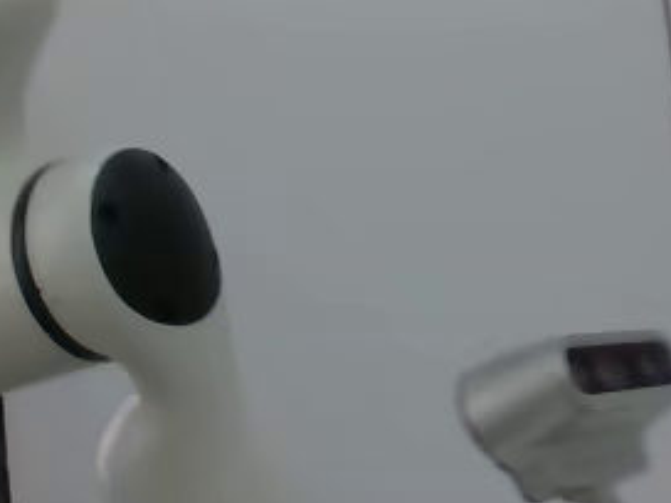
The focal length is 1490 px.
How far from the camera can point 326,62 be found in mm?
847

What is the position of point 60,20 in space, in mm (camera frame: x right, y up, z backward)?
(-162, 136, -868)

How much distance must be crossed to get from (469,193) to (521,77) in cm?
7.1

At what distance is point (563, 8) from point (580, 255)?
138mm

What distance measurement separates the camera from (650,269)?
822mm

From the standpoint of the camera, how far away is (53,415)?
867 millimetres

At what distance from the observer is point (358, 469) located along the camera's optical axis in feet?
2.75

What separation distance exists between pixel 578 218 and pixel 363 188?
0.12 m

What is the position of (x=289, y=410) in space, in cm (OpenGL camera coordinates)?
(-2.6, -8.9, -84.4)

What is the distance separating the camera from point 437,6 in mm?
841

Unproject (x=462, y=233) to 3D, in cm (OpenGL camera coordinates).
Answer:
(7.1, 1.0, -83.4)

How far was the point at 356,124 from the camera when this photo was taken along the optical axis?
33.22 inches

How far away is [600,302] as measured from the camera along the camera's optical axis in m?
0.82

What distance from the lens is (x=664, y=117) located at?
82.5 centimetres

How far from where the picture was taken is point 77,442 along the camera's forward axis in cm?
86.4
